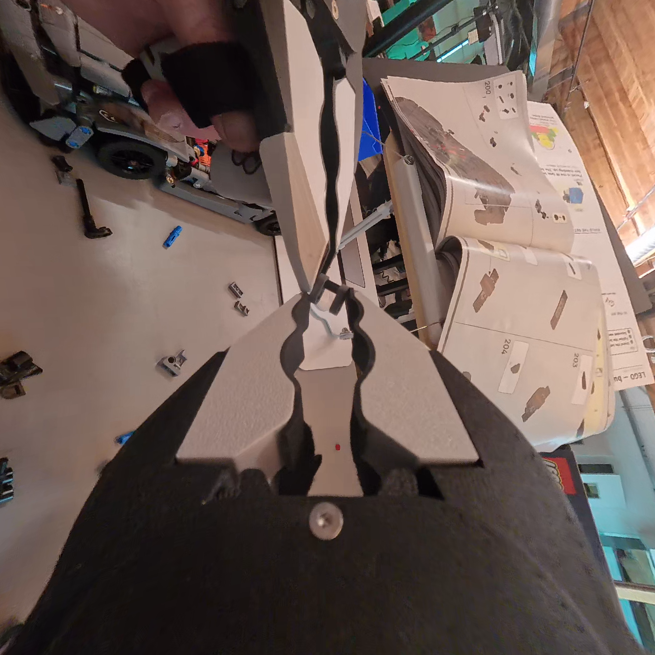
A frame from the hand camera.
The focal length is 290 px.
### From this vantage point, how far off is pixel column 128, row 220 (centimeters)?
22.0 cm from the camera.

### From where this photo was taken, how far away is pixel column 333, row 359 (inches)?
Its depth is about 16.9 in.

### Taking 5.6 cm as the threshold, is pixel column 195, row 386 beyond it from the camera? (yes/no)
yes

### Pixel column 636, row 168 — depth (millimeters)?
It's roughly 3915 mm from the lens.

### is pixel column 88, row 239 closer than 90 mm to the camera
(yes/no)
no

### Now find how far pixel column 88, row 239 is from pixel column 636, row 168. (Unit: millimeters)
roughly 6193 mm

